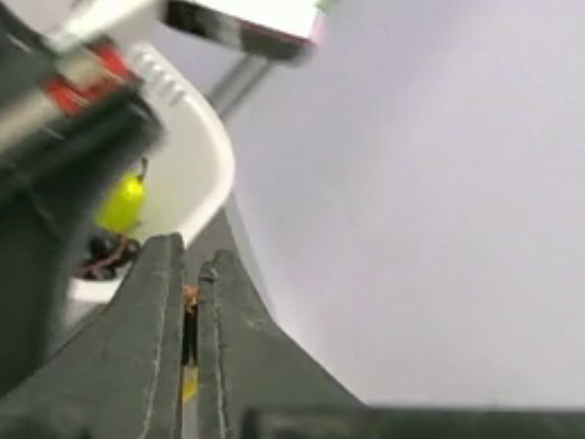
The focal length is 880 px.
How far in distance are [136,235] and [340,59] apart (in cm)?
30.7

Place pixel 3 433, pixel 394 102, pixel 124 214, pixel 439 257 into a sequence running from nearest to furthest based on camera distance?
pixel 3 433
pixel 124 214
pixel 439 257
pixel 394 102

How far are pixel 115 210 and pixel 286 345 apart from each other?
1.961 feet

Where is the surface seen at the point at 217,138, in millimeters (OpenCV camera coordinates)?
(-61, -65, 699)

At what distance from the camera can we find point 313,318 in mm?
849

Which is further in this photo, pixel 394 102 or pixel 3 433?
pixel 394 102

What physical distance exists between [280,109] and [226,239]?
0.499 ft

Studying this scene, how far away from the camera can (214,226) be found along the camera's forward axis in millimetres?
885

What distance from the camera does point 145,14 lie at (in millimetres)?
215

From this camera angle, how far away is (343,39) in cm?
87.2

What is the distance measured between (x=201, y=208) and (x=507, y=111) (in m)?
0.265

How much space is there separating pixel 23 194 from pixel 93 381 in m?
0.138

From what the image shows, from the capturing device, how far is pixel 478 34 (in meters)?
0.756

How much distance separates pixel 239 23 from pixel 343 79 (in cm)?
65.1

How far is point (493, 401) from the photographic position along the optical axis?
70.1 centimetres

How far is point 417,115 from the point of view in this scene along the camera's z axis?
791mm

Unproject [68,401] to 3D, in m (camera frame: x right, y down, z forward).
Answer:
(-0.021, 0.017, 0.081)

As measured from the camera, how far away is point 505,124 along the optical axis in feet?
2.384

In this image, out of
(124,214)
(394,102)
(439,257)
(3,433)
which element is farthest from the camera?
(394,102)

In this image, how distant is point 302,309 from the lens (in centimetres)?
86.1

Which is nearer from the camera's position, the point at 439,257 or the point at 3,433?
the point at 3,433

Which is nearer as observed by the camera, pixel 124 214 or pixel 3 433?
pixel 3 433

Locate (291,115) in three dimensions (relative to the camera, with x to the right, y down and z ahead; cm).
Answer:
(-0.3, -10.8, 91.4)
